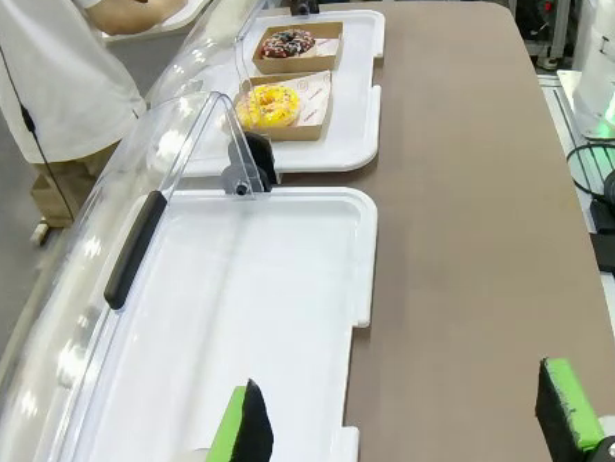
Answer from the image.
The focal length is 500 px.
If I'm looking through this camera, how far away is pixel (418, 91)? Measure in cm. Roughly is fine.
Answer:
about 73 centimeters
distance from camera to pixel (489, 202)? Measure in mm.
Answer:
about 560 millimeters
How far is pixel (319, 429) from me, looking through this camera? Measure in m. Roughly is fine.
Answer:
about 0.41 meters
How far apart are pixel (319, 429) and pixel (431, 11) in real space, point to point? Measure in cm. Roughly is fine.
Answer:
about 82 centimeters
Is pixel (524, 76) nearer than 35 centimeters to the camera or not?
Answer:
no
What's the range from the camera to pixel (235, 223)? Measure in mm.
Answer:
about 585 millimeters
